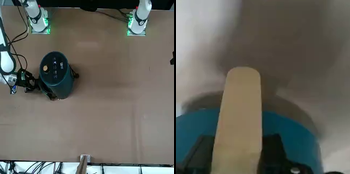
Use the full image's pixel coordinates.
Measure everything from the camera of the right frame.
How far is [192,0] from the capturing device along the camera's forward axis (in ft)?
0.548

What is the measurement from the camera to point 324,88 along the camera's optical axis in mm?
237

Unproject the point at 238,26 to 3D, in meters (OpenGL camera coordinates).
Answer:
(-0.023, 0.055, -0.183)

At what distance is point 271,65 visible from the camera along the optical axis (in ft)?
0.703

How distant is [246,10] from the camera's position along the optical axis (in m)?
0.174

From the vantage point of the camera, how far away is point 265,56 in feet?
0.680

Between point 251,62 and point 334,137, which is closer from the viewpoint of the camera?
point 251,62

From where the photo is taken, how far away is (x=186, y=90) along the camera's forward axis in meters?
0.242

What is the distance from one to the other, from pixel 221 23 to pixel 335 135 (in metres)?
0.222

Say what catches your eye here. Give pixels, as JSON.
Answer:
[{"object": "pale handle", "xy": [236, 130]}]

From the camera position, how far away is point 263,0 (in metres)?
0.167

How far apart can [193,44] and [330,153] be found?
267 millimetres

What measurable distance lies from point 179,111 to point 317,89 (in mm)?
176

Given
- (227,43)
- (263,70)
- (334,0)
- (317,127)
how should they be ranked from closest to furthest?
(334,0), (227,43), (263,70), (317,127)

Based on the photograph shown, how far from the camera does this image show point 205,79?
0.229 m

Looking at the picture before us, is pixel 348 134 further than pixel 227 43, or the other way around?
pixel 348 134

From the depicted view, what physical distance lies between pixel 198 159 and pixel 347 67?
171mm

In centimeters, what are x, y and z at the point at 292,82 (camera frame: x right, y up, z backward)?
(3.2, 0.5, -23.1)
